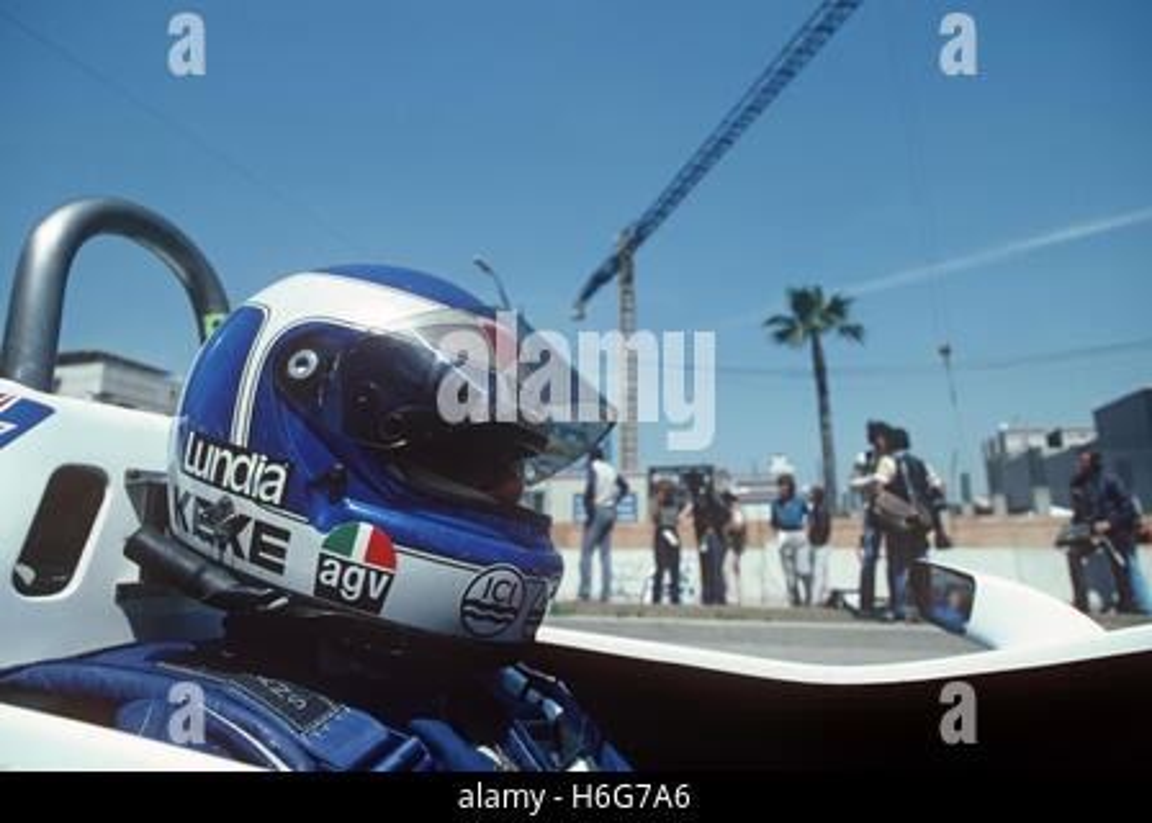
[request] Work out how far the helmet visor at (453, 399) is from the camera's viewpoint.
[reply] The range from the camera to the helmet visor at (453, 399) is 25.8 in.
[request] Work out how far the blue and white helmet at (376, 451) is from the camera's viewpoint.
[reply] The range from the camera to the blue and white helmet at (376, 451) is 25.6 in.
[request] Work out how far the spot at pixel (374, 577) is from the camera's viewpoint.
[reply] The range from the camera to the spot at pixel (374, 577) is 24.8 in.
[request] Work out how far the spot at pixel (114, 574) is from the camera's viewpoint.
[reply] The range from the camera to the spot at pixel (114, 574) is 27.6 in.
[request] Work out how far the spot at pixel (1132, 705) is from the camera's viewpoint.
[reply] The range from the camera to the spot at pixel (1132, 705) is 25.4 in.
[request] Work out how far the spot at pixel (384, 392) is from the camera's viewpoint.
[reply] The range from the camera to the spot at pixel (384, 392) is 25.9 in.
